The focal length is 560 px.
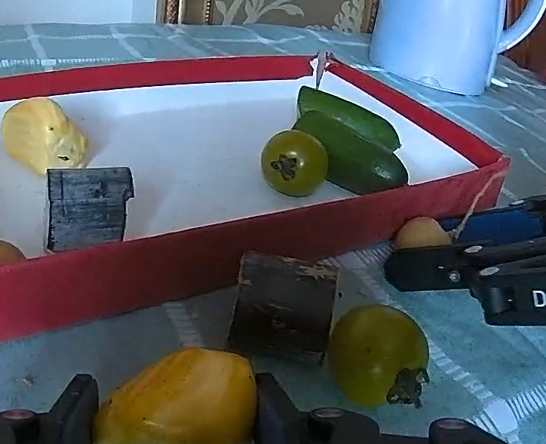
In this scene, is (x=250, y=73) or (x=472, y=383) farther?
(x=250, y=73)

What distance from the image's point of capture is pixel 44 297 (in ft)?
0.564

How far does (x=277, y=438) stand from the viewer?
108 millimetres

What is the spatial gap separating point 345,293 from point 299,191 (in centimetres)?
7.4

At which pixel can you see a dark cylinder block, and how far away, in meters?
(283, 306), 0.183 meters

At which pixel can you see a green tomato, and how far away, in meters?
[376,353], 0.173 meters

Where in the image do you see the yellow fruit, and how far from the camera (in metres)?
(176, 414), 0.126 metres

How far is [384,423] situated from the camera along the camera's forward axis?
178 mm

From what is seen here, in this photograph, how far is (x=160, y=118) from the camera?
35.8cm

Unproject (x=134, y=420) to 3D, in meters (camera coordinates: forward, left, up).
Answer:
(0.125, 0.032, -0.047)

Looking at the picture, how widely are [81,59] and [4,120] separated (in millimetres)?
215

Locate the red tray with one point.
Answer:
(58, 296)

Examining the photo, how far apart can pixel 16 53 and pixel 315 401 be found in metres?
0.440

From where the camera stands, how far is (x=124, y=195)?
0.210 meters

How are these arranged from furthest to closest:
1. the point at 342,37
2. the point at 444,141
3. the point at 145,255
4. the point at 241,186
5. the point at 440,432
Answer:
the point at 342,37 → the point at 444,141 → the point at 241,186 → the point at 145,255 → the point at 440,432

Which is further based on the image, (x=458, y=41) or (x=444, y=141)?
(x=458, y=41)

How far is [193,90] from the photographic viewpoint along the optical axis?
0.387m

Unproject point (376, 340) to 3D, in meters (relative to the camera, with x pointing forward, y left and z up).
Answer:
(0.175, -0.034, -0.037)

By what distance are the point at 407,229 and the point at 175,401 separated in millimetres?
167

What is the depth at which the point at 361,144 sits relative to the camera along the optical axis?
1.019 ft

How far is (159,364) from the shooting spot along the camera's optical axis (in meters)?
0.138
